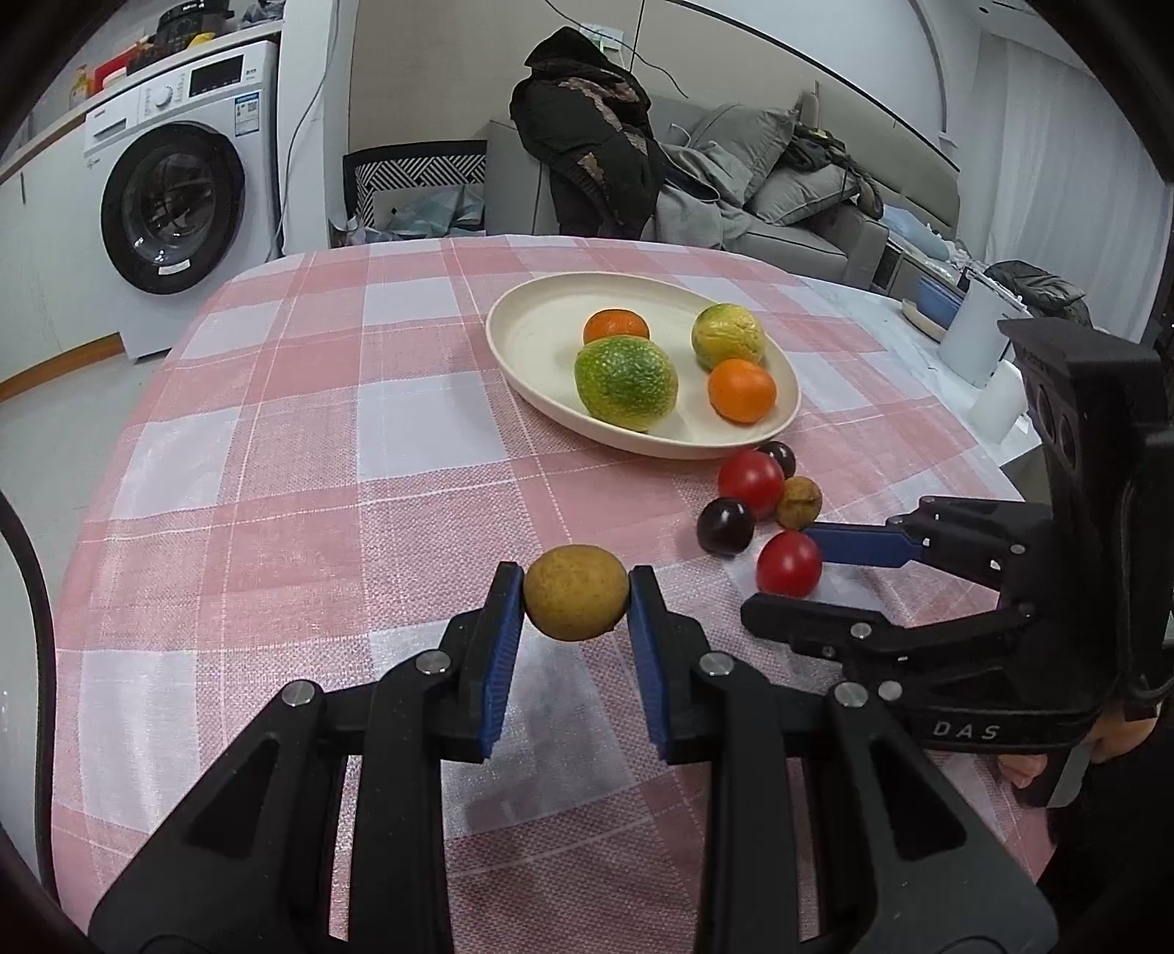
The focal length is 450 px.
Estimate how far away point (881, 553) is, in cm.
16.0
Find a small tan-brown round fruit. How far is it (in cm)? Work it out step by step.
Position in the image: (577, 588)
Endpoints: (523, 592), (627, 592)
Apparent span = 627 - 523 = 104 px
Real span ~ 2.6 cm
Depth = focal length * real span / apparent span = 450 * 2.6 / 104 = 11.2 cm
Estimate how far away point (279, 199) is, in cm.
82.2
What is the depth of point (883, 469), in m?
0.251
